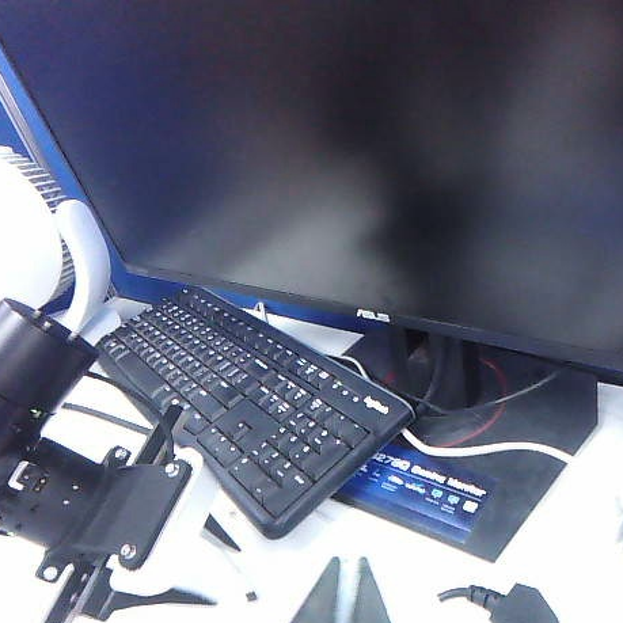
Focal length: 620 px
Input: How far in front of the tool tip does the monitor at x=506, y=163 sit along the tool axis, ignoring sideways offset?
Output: 247 millimetres
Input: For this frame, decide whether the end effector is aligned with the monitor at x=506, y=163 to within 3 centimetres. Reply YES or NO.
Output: NO
